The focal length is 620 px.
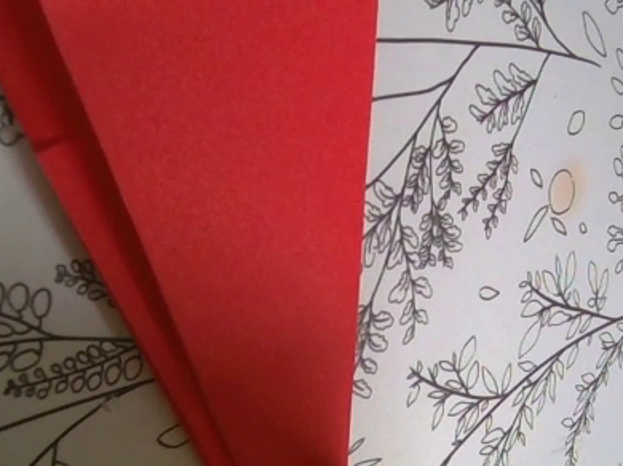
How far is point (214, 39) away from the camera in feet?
0.236

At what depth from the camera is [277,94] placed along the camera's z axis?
0.077 meters

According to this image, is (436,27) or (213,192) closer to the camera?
(213,192)

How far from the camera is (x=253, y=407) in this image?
0.079m

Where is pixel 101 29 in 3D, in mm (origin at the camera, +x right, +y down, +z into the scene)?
(-21, -20, 65)

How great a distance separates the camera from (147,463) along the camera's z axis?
0.241ft

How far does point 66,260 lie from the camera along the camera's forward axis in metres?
0.066

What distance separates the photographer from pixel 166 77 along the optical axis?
6.9 cm

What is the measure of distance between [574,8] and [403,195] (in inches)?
2.18

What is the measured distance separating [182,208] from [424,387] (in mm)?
54

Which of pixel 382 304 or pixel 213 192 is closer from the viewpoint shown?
pixel 213 192

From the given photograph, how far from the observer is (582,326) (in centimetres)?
13.3

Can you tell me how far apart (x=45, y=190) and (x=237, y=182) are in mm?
21

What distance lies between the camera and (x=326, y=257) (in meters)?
0.084

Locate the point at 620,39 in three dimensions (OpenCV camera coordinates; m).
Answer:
(0.064, -0.040, 0.130)

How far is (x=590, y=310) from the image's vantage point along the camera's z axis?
13.4 cm

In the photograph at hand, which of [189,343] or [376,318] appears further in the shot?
[376,318]

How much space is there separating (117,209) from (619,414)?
13.4 cm

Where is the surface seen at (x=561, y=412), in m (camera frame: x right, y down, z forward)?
(0.054, 0.039, 0.131)

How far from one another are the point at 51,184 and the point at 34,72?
0.011 metres

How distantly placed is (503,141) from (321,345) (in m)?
0.051
